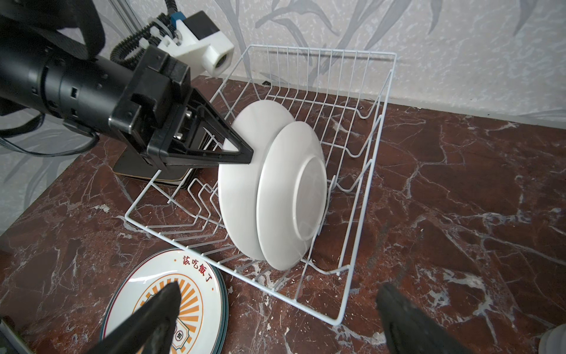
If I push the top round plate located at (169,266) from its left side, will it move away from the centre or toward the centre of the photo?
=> toward the centre
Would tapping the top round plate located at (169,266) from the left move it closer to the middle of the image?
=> yes
